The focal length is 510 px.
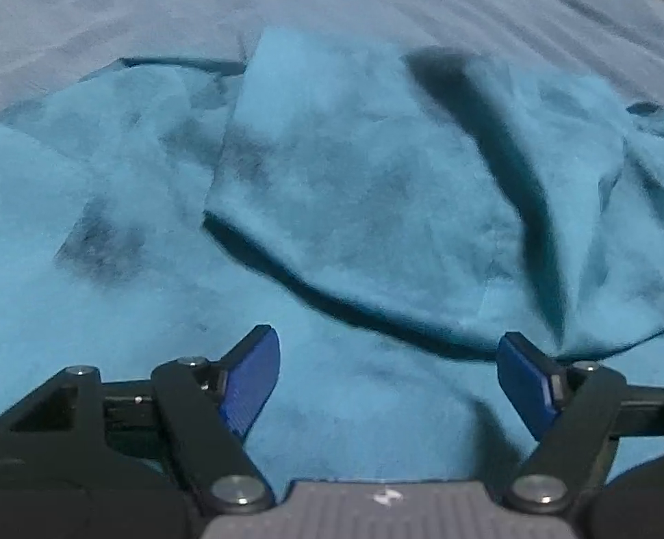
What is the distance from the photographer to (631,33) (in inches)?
23.40

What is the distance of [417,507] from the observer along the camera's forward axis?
60 millimetres

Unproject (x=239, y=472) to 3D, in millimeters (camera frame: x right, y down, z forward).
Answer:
(-14, 30, 69)

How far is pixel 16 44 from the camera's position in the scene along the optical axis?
1.208 feet

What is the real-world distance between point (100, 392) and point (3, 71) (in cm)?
38.1

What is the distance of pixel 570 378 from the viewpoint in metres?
0.102

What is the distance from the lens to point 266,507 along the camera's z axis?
0.213ft

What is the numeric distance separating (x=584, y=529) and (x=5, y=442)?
8.6 cm

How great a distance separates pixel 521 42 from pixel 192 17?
36.3 centimetres

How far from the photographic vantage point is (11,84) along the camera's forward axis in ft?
1.046

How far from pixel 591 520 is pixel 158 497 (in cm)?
5.6

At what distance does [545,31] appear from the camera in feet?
1.813

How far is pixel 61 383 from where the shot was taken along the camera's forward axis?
8.9 cm

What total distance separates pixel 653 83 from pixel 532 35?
0.159m

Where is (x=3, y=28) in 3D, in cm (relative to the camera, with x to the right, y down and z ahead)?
(-34.0, -23.0, 39.5)

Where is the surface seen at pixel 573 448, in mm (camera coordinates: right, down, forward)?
(36, 29, 69)

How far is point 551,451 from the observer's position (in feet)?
0.228

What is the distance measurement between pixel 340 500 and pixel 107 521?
31 millimetres
